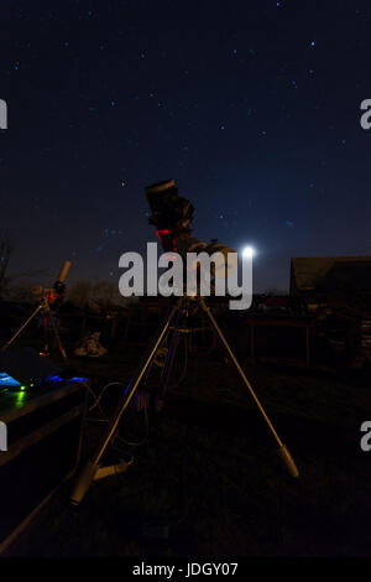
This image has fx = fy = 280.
1. How long is the metal tripod leg at pixel [120, 409] in actual size?
0.97 m.
2. Say the depth of the metal tripod leg at pixel [120, 409].
1.25 m.
